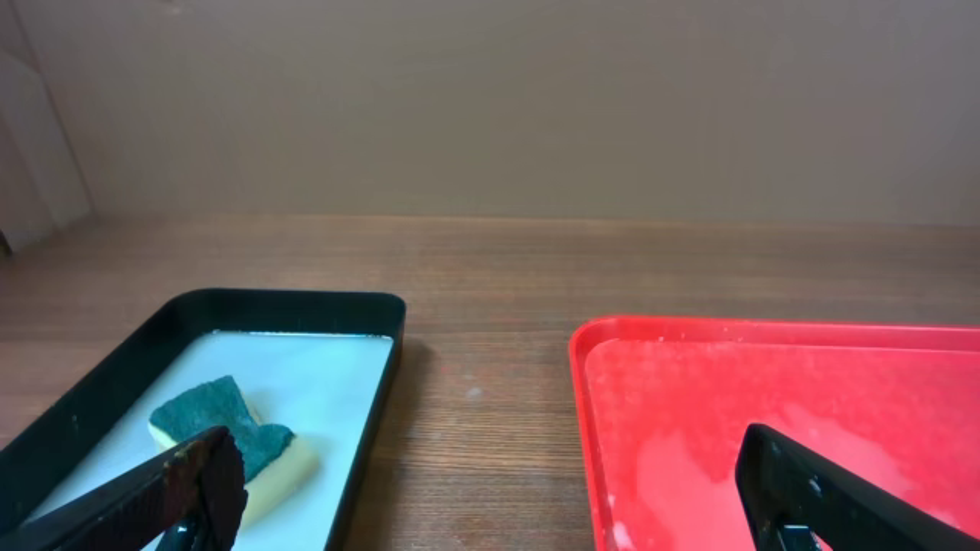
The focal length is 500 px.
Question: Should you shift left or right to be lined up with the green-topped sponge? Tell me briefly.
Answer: It's left for the green-topped sponge.

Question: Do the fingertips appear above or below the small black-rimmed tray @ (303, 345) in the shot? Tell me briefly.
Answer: The fingertips appear below the small black-rimmed tray @ (303, 345) in the shot.

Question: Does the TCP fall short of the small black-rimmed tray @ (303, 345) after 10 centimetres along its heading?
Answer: Yes

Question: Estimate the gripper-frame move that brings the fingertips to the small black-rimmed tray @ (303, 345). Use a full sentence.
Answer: The gripper should go 15 centimetres to the left, 15 centimetres down and 26 centimetres forward.

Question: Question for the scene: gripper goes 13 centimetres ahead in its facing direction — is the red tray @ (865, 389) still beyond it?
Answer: Yes

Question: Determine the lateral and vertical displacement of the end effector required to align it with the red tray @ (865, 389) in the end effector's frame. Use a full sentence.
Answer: The gripper should go 27 centimetres to the right and 15 centimetres down.

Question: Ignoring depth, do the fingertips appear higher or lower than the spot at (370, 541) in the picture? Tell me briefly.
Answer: The fingertips are higher in the picture.

